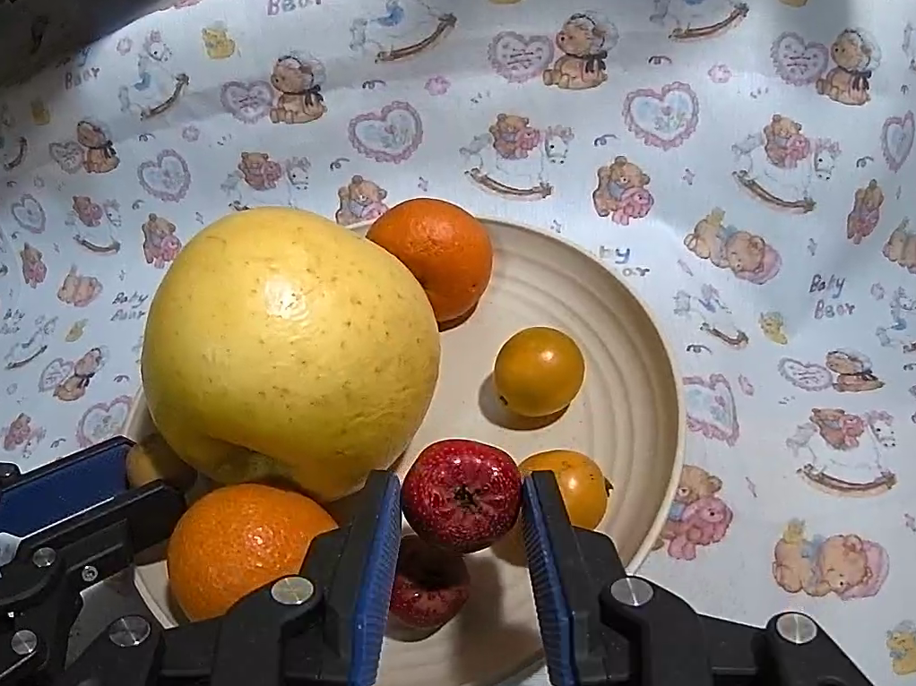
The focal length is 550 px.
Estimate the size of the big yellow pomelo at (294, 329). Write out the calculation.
Physical span ≈ 6.8 cm
Edge pixels: (269, 475), (315, 215)
Apparent span = √((315 − 269)² + (475 − 215)²) = 264 px
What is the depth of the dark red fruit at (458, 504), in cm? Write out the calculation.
Physical span ≈ 2.5 cm
Edge pixels: (444, 547), (479, 442)
Apparent span = √((479 − 444)² + (547 − 442)²) = 111 px
Distance from the camera = focal length × physical span / apparent span = 550 × 2.5 / 111 = 12.4 cm
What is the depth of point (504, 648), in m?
0.124
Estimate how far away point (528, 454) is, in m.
0.174
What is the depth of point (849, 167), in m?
0.201
